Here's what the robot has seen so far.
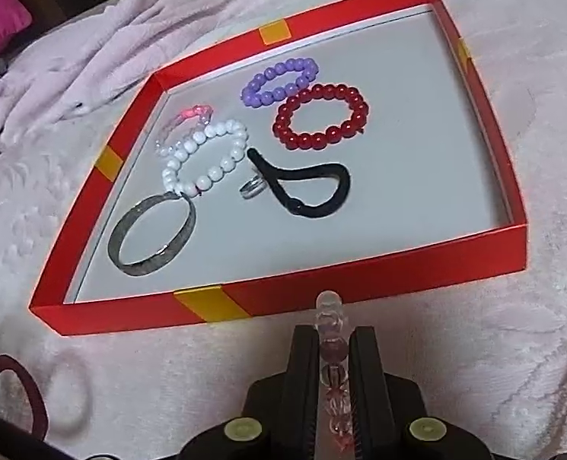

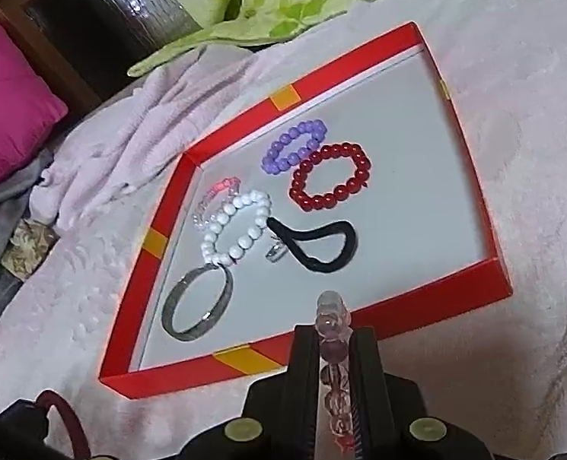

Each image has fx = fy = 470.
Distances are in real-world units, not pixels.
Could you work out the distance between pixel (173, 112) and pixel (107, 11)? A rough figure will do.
Approximately 65 centimetres.
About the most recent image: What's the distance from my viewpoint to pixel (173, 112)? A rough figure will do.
Approximately 62 centimetres.
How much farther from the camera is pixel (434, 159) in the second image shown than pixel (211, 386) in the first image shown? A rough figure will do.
7 centimetres.
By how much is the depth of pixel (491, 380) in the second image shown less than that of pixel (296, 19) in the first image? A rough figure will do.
20 centimetres.
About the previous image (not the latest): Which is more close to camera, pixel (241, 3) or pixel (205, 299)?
Pixel (205, 299).
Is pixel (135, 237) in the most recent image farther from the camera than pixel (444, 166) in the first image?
Yep.
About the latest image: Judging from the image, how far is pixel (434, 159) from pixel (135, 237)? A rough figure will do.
Approximately 34 centimetres.
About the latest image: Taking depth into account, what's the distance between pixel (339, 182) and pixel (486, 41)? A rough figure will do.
Approximately 18 centimetres.
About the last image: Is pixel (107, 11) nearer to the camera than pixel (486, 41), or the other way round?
Pixel (486, 41).
